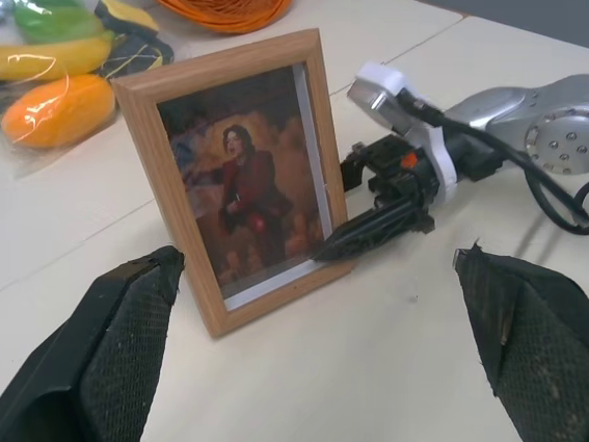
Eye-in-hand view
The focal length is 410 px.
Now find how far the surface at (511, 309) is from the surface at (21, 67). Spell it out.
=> Fifty-two centimetres
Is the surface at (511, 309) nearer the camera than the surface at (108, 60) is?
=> Yes
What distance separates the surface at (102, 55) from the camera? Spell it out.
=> Forty-seven centimetres
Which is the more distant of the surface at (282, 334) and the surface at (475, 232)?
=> The surface at (475, 232)
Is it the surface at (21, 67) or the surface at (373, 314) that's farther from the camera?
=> The surface at (21, 67)
